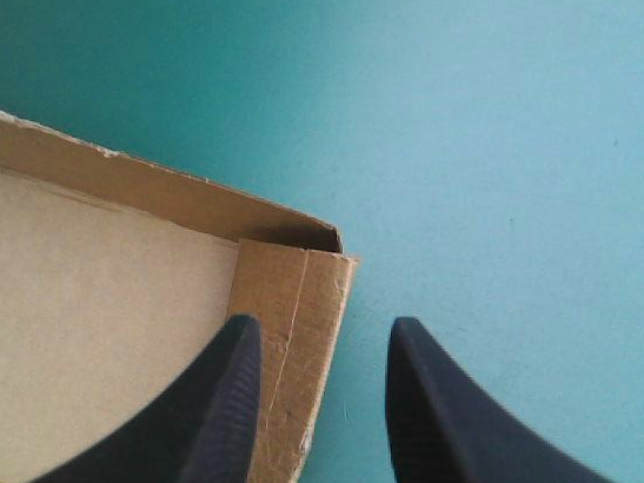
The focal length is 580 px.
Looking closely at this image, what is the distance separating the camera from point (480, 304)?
0.356m

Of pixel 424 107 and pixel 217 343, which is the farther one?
pixel 424 107

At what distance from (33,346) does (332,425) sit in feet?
0.586

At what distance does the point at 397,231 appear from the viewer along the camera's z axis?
0.362 m

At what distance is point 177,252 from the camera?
0.348 meters

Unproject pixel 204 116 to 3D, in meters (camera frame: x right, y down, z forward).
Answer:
(-0.076, -0.081, 0.370)

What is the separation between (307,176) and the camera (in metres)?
0.366

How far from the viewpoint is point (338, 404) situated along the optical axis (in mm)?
351

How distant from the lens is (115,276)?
34.6 cm

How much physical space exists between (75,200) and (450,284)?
0.233m

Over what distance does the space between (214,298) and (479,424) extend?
0.908 ft

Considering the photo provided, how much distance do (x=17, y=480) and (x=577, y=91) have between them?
0.405 metres

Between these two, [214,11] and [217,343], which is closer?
[217,343]

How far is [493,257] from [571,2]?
0.178m

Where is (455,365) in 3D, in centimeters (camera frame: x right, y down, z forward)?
(2.2, 2.0, 9.7)

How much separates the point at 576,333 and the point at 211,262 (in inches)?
8.65

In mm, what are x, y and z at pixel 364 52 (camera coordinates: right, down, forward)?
(28, -124, 376)

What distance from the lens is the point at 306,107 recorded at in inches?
14.62

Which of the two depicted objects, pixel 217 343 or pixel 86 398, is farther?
pixel 86 398

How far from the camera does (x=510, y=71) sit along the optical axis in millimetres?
374

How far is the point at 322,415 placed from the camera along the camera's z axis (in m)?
0.350
